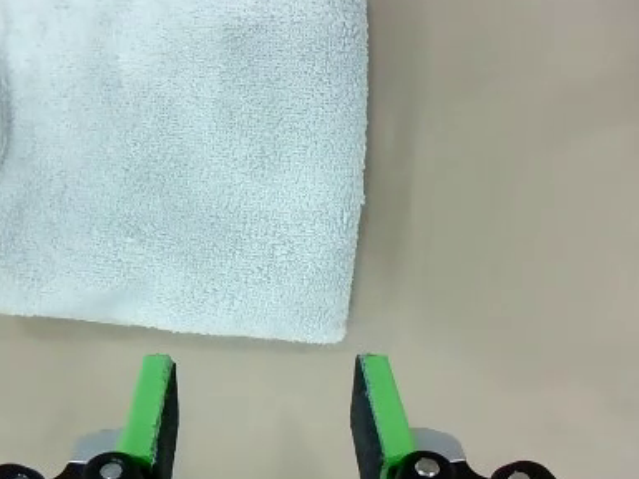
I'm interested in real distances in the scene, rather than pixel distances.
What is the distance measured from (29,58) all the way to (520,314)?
249mm

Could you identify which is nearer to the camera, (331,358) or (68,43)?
(68,43)

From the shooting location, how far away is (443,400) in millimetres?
285

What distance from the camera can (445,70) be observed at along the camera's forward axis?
9.56 inches

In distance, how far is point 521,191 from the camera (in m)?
0.255

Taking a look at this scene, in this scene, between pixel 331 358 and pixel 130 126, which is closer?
pixel 130 126

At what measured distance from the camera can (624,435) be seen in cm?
28.6

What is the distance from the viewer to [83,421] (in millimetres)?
302

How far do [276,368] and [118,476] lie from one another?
188 millimetres

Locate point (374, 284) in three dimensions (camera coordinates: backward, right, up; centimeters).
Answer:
(-27.0, 2.5, -2.0)

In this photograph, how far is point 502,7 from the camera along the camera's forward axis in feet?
0.769

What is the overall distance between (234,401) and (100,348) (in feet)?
0.241

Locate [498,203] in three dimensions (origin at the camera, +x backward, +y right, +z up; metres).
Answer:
(-0.257, 0.079, 0.016)

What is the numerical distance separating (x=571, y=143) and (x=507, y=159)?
3.1cm

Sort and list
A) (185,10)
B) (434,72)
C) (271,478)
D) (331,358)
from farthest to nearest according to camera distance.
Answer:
(271,478), (331,358), (434,72), (185,10)

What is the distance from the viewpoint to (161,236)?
24.7 cm

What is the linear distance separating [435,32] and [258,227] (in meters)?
0.111

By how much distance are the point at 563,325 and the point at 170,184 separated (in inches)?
7.56

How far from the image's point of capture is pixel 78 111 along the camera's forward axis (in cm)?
23.5

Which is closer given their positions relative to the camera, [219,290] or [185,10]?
[185,10]

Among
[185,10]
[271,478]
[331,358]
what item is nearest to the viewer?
[185,10]

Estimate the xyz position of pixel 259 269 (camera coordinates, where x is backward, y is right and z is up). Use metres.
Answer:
(-0.254, -0.025, -0.013)

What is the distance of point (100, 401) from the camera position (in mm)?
297
